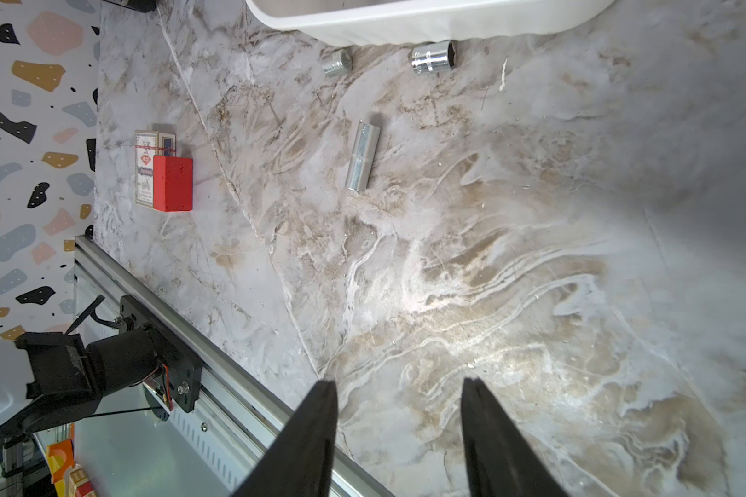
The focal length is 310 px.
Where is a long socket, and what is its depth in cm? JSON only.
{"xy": [363, 156], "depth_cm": 23.4}
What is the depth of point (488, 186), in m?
0.20
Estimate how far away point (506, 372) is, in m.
0.20
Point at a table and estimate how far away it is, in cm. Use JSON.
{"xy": [491, 256], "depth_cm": 20.4}
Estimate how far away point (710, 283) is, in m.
0.15
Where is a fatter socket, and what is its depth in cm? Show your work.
Position in the image: (431, 57)
Edge pixels: (410, 62), (454, 54)
Size in pixels = sqrt((454 - 410)^2 + (62 - 54)^2) = 45 px
True size ≈ 2.9 cm
Distance from the camera = focal length * true size / size in pixels = 310 * 2.9 / 45 = 20.0 cm
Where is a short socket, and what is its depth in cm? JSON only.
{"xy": [336, 62], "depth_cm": 24.1}
